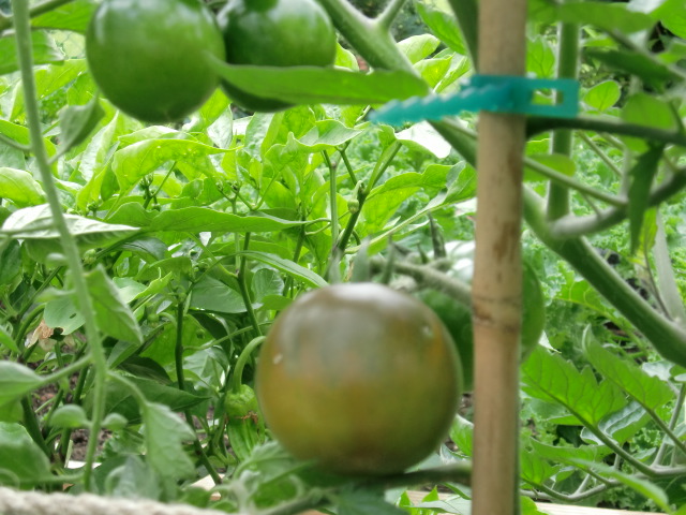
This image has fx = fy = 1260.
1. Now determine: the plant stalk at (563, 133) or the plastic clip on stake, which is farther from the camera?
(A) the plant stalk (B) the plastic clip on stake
A
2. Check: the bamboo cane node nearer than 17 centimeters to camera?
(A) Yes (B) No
B
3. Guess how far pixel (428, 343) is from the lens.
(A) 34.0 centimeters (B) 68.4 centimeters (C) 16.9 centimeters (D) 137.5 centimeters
A
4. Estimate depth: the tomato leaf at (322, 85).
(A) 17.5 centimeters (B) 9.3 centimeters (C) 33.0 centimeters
C
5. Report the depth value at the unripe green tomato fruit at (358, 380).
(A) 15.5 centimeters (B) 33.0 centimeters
B
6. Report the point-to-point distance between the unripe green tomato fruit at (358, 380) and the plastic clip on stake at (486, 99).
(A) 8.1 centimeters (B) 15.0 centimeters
A
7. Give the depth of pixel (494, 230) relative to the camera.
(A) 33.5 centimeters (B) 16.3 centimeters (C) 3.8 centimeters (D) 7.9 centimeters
A
